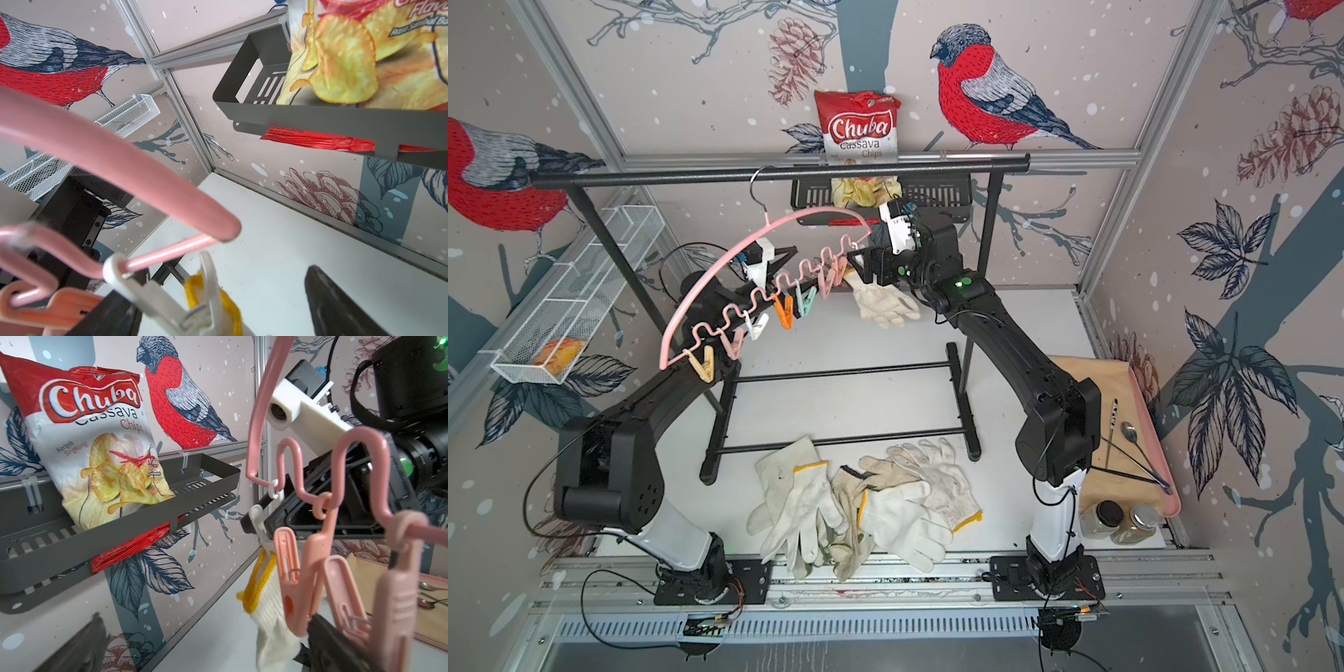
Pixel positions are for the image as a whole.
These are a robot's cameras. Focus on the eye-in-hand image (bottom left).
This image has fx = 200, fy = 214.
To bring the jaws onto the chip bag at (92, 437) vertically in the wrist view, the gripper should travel 5.1 centimetres up.
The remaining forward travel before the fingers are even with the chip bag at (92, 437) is 19.6 centimetres.
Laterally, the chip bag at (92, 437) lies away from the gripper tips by 13.7 centimetres to the left.
